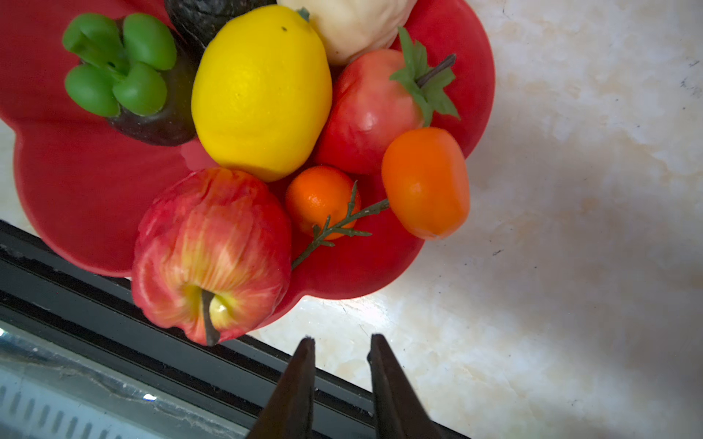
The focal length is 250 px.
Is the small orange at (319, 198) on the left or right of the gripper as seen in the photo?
Left.
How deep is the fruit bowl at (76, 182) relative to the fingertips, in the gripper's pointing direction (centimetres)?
6.4 centimetres.
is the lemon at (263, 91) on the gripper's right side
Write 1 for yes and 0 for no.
0
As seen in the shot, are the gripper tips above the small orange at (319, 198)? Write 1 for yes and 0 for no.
0.
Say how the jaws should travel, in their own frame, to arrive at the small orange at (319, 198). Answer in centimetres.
Left by 1.3 centimetres, up by 3.5 centimetres, forward by 5.8 centimetres.
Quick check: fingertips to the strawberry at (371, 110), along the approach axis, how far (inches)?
2.3 inches.
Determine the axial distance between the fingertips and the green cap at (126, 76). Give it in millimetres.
65 millimetres.
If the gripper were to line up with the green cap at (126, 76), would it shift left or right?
Left.
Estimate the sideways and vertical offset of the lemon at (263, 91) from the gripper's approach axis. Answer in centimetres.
Left by 3.5 centimetres, up by 8.4 centimetres.
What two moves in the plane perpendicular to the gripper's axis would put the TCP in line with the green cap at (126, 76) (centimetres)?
Left by 10.2 centimetres, up by 8.9 centimetres.
